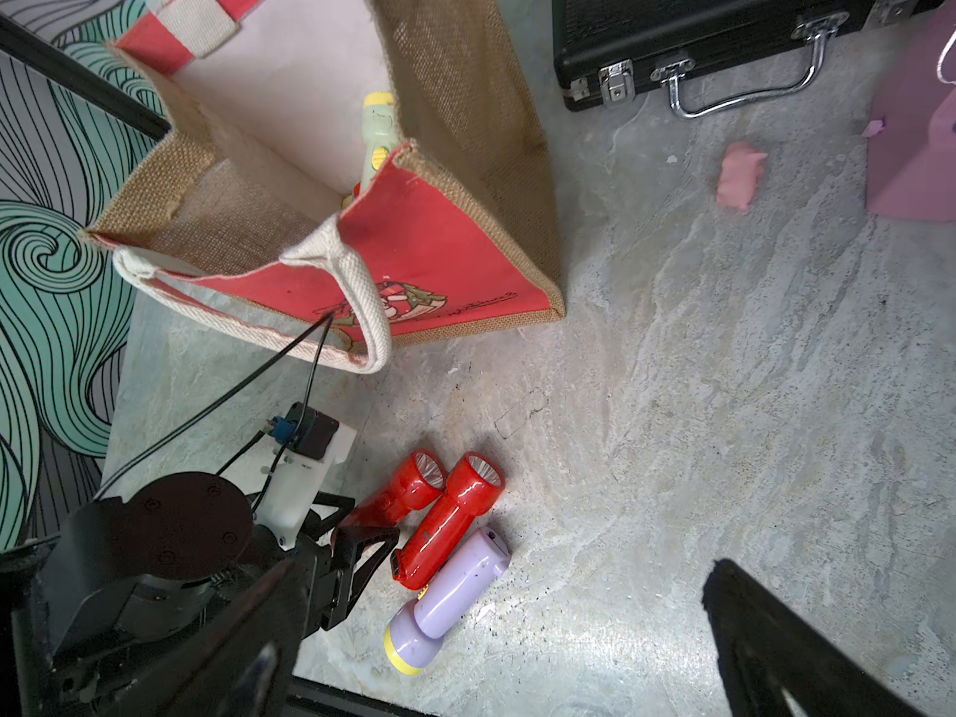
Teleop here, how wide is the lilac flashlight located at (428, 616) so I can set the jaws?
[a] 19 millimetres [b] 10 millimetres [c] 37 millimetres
c

